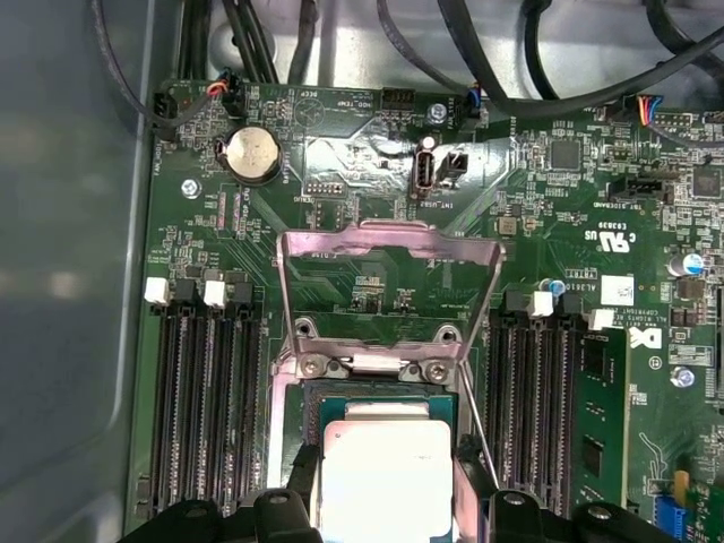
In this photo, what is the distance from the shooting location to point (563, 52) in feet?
0.642

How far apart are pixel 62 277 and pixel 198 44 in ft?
0.401

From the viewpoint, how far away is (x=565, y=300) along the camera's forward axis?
159 millimetres

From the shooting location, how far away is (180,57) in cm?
19.4

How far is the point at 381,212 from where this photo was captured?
177 mm

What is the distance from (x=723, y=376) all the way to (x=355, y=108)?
0.180 metres

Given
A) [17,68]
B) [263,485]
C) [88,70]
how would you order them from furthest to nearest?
1. [263,485]
2. [88,70]
3. [17,68]

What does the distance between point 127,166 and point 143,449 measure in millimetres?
106

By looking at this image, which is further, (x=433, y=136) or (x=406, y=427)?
(x=433, y=136)

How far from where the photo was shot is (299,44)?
196 mm

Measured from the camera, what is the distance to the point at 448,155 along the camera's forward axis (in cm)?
16.9

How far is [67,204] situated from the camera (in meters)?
0.130

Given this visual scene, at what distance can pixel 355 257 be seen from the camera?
0.577 ft

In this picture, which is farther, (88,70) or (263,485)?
(263,485)

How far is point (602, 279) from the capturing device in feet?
0.582

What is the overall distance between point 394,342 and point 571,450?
7.8cm

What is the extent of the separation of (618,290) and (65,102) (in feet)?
0.662

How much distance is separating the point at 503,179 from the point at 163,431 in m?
0.165

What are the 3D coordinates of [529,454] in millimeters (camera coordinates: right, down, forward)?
(65, 67, 170)

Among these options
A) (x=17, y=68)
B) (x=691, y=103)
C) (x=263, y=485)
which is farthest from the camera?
(x=691, y=103)

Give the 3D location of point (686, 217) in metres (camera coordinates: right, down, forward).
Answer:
(0.132, -0.024, 0.179)

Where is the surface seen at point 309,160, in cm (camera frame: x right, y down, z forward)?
(-2.0, -4.7, 17.8)

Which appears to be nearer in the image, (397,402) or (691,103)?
(397,402)
